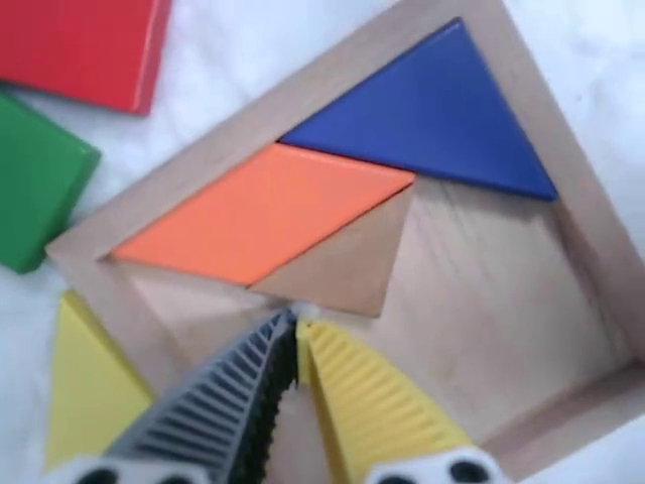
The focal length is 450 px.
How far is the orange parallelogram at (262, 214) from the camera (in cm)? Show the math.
Actual span ≈ 2.6 cm
Edges: (233, 169), (291, 259)
Span in pixels = √((291 - 233)² + (259 - 169)²) = 107 px
Distance from the camera = focal length · actual span / span in pixels = 450 · 2.6 / 107 = 10.9 cm
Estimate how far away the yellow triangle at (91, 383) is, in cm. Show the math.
Actual span ≈ 2.3 cm
Edges: (51, 380), (145, 388)
Span in pixels = √((145 - 51)² + (388 - 380)²) = 94 px
Distance from the camera = focal length · actual span / span in pixels = 450 · 2.3 / 94 = 11.0 cm
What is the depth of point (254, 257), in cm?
11.3
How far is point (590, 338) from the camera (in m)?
0.126
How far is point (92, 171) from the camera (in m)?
0.114
